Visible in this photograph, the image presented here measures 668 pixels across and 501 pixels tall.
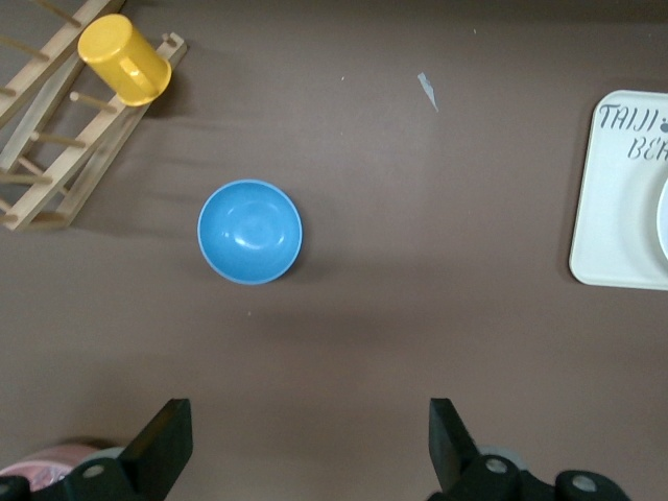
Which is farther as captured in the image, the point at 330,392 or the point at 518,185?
the point at 330,392

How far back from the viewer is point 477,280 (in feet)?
1.897

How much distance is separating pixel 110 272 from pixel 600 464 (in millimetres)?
793

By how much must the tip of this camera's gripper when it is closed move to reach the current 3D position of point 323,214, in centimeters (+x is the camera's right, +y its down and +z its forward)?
(-1.0, -11.9, 40.0)

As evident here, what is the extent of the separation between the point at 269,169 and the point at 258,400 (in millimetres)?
340

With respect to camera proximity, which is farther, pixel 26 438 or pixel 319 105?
pixel 26 438

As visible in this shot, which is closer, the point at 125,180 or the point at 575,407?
the point at 125,180

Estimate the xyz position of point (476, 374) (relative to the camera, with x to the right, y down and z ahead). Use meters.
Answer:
(0.207, 0.177, 0.599)

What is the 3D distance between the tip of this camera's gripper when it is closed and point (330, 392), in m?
0.463

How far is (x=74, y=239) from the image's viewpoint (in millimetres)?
571

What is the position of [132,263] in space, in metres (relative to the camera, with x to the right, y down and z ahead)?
(-0.294, 0.012, 0.576)

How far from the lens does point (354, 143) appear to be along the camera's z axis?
1.806 feet

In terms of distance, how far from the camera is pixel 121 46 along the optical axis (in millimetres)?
421

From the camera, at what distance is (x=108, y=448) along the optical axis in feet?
2.032

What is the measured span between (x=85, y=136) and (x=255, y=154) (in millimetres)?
206

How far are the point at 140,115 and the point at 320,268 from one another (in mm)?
319

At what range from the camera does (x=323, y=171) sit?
1.825 feet

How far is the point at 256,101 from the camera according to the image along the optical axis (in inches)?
21.38

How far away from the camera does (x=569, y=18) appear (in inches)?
20.80

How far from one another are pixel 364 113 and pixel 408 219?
157 millimetres

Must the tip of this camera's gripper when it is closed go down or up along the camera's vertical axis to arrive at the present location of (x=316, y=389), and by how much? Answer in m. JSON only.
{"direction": "down", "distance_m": 0.139}

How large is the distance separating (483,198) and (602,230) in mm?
176

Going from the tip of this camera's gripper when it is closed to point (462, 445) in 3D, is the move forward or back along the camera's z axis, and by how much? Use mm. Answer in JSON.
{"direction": "back", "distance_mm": 49}

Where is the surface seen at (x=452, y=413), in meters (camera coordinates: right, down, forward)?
(0.038, 0.053, 0.135)

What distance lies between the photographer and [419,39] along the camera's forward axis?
0.532 m
